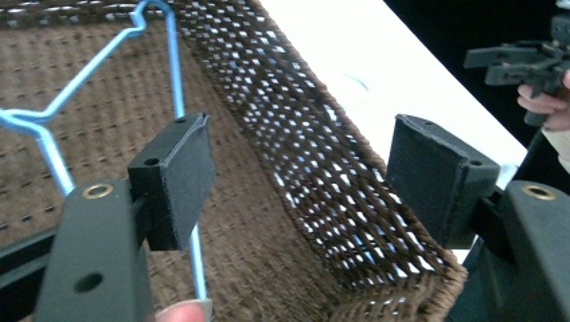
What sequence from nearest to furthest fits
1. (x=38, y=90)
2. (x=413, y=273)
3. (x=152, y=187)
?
1. (x=152, y=187)
2. (x=413, y=273)
3. (x=38, y=90)

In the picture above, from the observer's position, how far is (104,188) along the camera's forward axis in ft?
0.248

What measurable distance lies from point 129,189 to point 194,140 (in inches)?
1.06

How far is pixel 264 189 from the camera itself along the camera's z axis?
0.918 ft

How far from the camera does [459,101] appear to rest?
0.573 meters

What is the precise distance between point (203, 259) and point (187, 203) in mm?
153

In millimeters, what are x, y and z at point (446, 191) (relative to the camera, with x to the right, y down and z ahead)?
(47, 9, 84)

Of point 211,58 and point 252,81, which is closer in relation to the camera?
point 252,81

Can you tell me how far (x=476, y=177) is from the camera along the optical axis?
3.03 inches

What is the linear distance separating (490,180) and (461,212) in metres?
0.011

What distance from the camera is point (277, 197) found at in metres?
0.282

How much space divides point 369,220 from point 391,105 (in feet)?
0.981

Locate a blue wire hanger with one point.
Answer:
(178, 94)

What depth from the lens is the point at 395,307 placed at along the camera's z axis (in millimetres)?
178

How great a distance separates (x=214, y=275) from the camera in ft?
0.731

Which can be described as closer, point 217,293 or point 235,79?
point 217,293

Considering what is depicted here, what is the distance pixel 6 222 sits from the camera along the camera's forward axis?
0.618 ft

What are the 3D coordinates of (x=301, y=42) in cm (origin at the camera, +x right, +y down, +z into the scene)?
(2.5, -18.0, 44.0)
